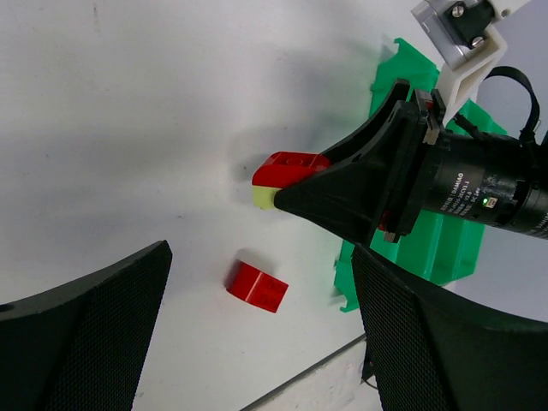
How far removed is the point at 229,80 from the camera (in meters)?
0.288

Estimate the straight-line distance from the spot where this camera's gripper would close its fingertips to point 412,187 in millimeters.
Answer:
115

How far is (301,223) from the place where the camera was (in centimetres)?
39.0

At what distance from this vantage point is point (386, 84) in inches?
16.18

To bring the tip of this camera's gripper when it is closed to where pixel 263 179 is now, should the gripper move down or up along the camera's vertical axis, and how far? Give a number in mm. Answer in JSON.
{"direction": "up", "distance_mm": 40}

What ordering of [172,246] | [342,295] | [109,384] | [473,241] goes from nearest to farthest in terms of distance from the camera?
[109,384] → [172,246] → [342,295] → [473,241]

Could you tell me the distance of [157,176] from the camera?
262 mm

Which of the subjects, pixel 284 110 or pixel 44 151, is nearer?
pixel 44 151

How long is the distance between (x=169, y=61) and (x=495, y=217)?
0.829 feet

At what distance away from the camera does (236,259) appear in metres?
0.333

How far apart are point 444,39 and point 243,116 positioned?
0.568ft

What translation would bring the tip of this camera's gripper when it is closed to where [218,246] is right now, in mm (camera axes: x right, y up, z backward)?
(-45, -18, -166)

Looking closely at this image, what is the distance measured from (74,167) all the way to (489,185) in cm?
26.6

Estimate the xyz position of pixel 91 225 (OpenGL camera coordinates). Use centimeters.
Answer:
(-12.8, -1.3, -23.5)

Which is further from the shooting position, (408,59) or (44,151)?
(408,59)

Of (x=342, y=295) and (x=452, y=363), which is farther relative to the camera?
(x=342, y=295)

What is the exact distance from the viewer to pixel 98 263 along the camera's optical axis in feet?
0.799

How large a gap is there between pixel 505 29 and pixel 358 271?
0.770m

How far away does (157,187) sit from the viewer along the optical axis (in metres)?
0.263

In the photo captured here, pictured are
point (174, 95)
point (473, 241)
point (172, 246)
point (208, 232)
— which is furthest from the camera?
point (473, 241)

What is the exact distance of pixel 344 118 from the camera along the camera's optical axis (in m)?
0.406

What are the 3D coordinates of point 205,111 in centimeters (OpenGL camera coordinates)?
(-5.6, 8.0, -27.8)

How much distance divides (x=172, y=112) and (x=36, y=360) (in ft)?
0.723

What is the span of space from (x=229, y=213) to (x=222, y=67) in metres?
0.129

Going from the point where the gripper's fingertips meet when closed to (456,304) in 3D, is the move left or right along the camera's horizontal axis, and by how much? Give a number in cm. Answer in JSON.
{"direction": "right", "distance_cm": 5.1}

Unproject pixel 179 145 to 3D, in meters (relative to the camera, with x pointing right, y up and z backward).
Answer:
(-0.075, 0.050, -0.268)

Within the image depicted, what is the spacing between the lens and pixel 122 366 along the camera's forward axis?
10.4 centimetres
